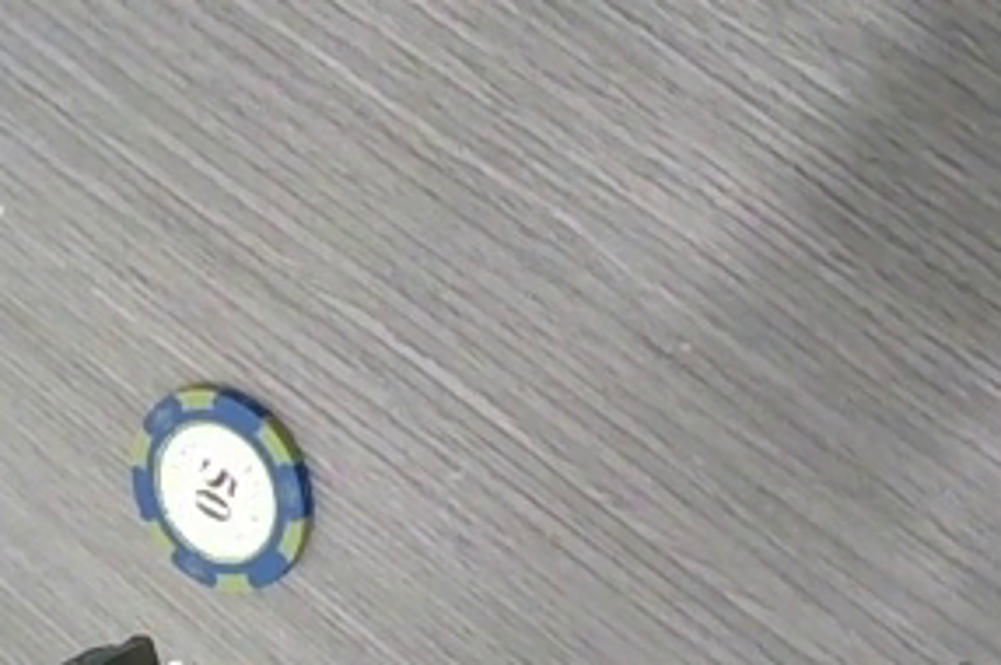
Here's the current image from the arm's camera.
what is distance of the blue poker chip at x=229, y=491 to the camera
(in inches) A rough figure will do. ~11 in
